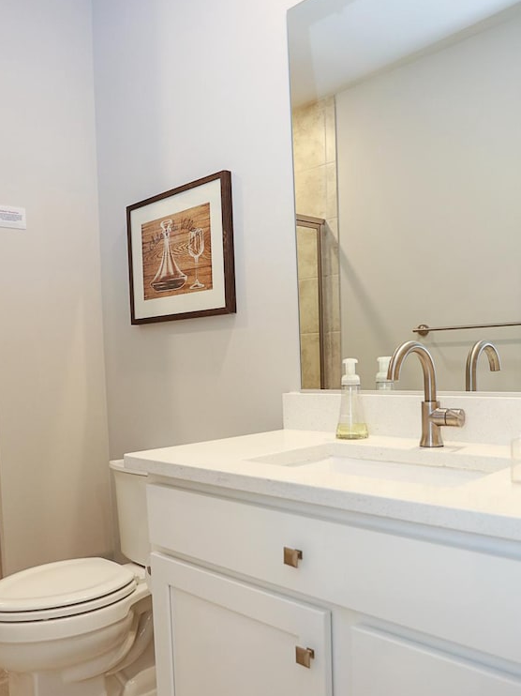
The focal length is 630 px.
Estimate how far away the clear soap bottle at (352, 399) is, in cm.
145.8
